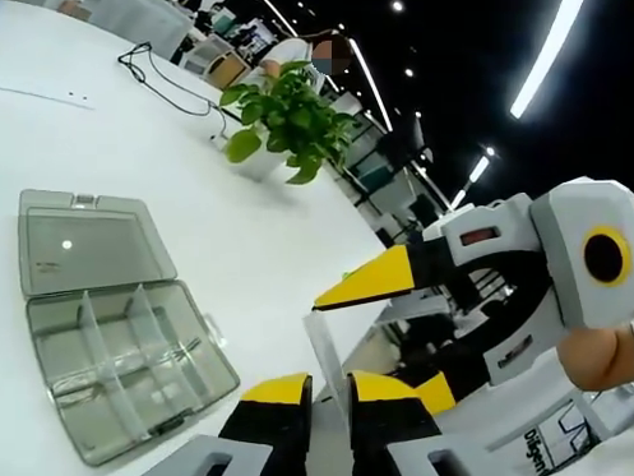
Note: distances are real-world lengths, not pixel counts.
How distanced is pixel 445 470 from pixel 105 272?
262 millimetres

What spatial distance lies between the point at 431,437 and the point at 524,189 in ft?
16.026

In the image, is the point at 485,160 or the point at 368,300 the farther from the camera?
the point at 485,160

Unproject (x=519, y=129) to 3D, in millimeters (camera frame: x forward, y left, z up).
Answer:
(2695, -2754, 1559)

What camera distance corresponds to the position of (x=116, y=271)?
193mm

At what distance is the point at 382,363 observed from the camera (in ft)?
7.547

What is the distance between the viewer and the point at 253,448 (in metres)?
0.051

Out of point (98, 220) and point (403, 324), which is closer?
point (98, 220)

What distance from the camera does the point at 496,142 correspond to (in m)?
3.372

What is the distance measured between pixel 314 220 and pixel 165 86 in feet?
2.122

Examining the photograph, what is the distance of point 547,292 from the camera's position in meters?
0.103

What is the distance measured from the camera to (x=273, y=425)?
0.210 feet

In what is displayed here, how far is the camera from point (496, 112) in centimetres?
290.9

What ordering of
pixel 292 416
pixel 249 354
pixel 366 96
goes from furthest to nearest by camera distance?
pixel 366 96 → pixel 249 354 → pixel 292 416

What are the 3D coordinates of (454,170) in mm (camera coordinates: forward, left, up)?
(4906, -2816, 1437)

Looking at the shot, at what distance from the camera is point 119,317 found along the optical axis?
0.187 metres

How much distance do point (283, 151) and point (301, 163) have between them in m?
0.056

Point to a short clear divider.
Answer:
[324,338]

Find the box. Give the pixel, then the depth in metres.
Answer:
(124, 365), 0.163 metres
